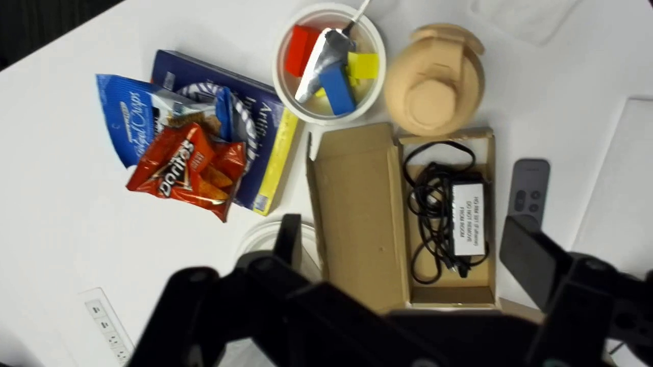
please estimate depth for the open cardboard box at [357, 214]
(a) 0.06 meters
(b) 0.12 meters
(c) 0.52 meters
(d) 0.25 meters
c
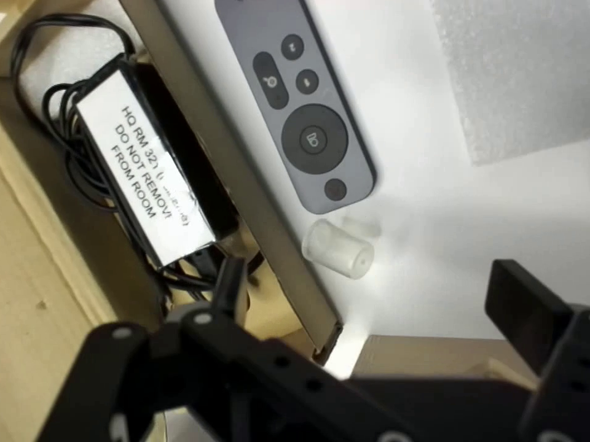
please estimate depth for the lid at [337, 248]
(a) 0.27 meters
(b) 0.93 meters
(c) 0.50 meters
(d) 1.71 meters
a
